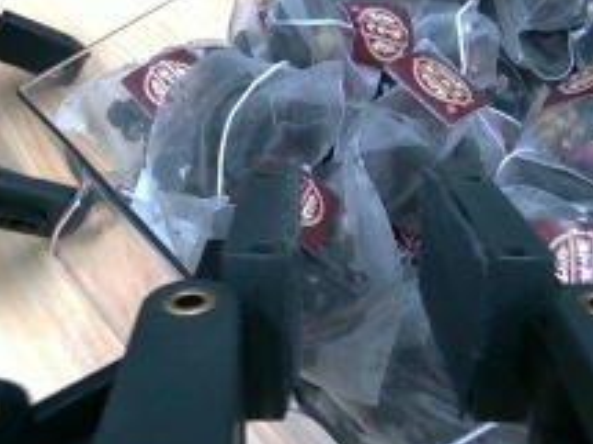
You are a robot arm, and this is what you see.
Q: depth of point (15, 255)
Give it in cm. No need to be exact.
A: 24 cm.
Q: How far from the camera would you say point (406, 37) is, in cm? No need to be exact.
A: 15 cm.
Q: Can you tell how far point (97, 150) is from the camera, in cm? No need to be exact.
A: 15 cm.
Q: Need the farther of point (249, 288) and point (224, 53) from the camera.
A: Point (224, 53).
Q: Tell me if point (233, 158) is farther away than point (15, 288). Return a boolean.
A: False
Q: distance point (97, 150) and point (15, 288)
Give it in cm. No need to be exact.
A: 11 cm.
